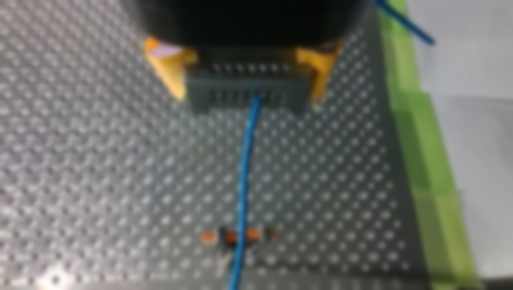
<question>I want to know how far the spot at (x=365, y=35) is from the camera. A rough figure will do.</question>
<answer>18 inches</answer>
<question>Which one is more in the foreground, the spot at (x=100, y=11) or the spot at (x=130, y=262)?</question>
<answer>The spot at (x=130, y=262)</answer>
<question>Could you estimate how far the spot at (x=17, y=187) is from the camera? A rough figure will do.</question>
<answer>14 inches</answer>
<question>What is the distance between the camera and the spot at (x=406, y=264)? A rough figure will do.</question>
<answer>14 inches</answer>
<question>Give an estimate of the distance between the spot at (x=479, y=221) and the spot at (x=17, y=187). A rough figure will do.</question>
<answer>18 inches</answer>
